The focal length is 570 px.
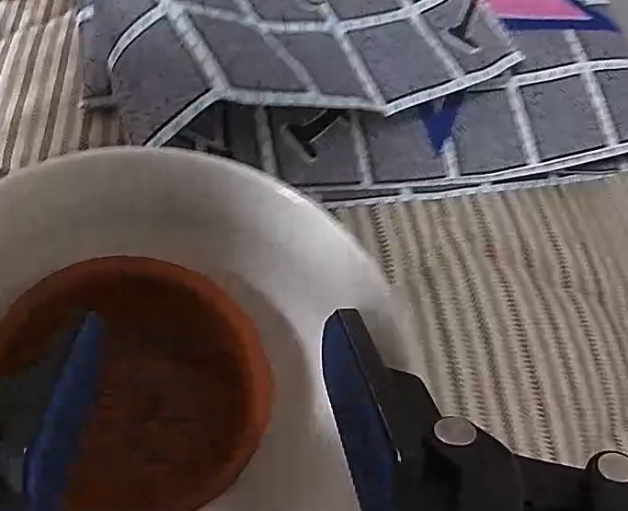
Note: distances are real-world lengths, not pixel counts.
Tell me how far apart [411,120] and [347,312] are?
135 mm

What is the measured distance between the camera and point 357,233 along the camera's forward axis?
210 mm

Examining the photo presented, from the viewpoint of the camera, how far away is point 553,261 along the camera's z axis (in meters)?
0.223

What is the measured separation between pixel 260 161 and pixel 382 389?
0.128m

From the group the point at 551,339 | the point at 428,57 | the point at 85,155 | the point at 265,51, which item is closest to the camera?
the point at 85,155

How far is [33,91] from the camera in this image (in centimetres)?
22.0

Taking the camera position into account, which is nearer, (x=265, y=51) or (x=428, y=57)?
(x=265, y=51)

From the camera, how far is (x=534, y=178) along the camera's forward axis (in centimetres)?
24.0

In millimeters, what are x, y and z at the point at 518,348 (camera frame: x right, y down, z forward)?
(76, 35, 198)

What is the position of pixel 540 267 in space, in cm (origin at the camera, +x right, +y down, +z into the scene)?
(9.4, 0.7, 22.1)

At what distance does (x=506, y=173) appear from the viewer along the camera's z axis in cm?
23.3

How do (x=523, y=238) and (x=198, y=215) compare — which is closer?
(x=198, y=215)

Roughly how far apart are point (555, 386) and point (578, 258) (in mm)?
62

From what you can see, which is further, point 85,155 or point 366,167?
point 366,167

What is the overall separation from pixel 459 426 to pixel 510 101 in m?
0.190

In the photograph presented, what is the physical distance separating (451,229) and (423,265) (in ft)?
0.078

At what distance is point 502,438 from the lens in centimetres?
17.8

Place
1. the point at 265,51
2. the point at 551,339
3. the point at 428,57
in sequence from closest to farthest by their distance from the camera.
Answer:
1. the point at 265,51
2. the point at 551,339
3. the point at 428,57

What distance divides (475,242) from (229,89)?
11.8 cm

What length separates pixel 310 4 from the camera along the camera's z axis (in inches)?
8.70

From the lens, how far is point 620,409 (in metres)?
0.192

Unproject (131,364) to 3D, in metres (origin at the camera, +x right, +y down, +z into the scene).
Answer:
(-0.045, 0.028, 0.135)

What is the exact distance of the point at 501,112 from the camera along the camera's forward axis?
0.237 metres
